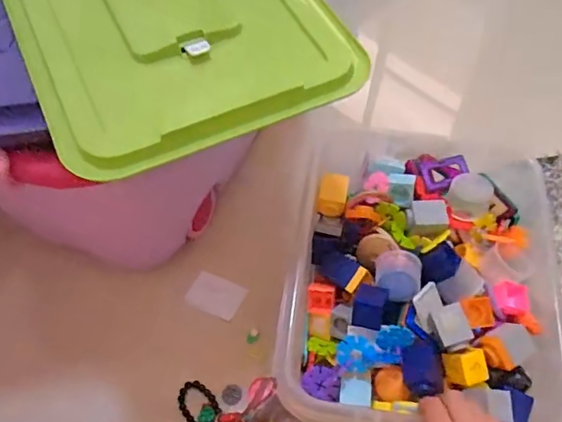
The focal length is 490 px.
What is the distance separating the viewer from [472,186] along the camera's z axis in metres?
0.579

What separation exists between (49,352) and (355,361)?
520 mm

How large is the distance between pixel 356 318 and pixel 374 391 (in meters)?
0.078

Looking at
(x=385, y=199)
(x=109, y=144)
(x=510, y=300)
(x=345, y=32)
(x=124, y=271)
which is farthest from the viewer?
(x=124, y=271)

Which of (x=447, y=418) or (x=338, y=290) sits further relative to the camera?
(x=338, y=290)

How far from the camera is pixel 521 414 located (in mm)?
484

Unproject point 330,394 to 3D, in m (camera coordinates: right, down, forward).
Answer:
(0.052, 0.193, 0.501)

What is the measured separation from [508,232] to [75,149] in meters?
0.496

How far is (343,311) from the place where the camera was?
0.554 m

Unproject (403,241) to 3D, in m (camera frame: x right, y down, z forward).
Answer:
(0.146, 0.037, 0.576)

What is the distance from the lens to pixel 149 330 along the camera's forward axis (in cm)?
82.9

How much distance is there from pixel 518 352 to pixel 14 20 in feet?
1.991

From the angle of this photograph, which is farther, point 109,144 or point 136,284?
point 136,284

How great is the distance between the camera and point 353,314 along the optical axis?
524 mm

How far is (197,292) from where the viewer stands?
2.179 feet

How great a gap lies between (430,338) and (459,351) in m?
0.031

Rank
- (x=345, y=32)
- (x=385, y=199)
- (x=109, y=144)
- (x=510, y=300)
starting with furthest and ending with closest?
(x=385, y=199)
(x=510, y=300)
(x=345, y=32)
(x=109, y=144)

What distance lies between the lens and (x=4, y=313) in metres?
0.717

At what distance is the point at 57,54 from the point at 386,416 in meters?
0.453

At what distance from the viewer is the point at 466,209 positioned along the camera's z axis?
61.5 cm

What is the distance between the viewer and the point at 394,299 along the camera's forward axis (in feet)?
1.751

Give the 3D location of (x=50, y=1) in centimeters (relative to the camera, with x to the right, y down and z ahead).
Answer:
(-23.1, -20.9, 50.3)

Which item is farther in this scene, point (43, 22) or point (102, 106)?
point (43, 22)
